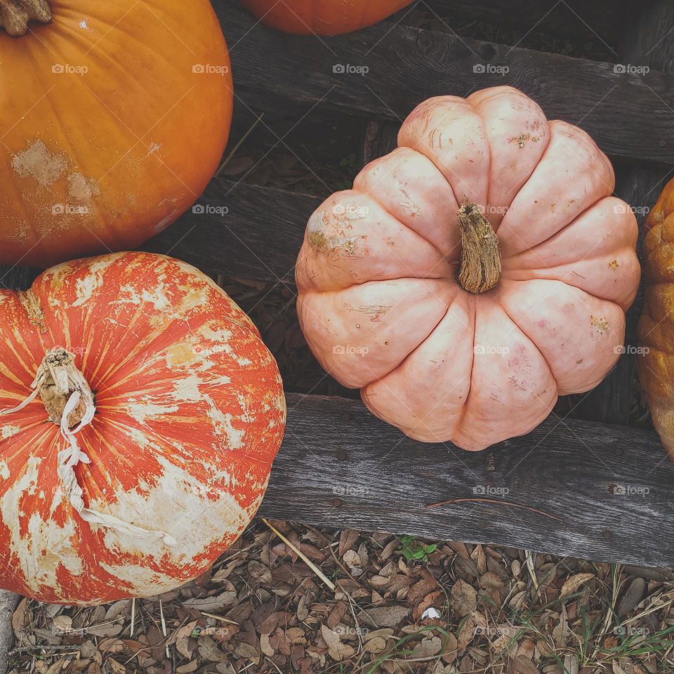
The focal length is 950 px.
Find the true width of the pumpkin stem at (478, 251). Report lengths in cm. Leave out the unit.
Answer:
2.7
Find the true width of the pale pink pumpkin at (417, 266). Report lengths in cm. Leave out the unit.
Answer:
25.8
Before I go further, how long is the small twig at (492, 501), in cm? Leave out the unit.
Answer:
11.8
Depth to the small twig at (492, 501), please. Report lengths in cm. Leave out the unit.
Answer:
81.5
